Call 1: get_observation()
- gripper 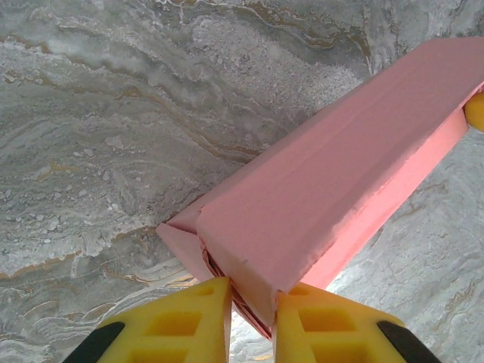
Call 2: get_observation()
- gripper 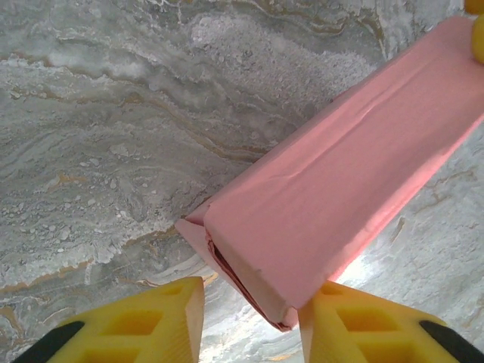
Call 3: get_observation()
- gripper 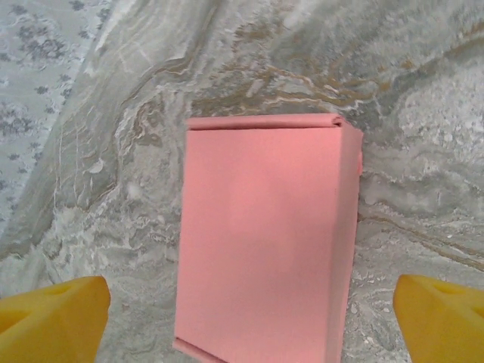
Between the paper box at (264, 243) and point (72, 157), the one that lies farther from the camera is point (72, 157).
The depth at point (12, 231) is 452 mm.
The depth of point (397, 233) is 166 mm.
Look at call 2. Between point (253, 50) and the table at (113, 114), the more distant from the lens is point (253, 50).
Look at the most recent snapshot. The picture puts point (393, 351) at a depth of 167 mm.
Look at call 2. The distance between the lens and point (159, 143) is 189 mm.
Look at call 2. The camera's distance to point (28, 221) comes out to 164 mm.
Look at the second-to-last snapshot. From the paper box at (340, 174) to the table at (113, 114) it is 147 mm.
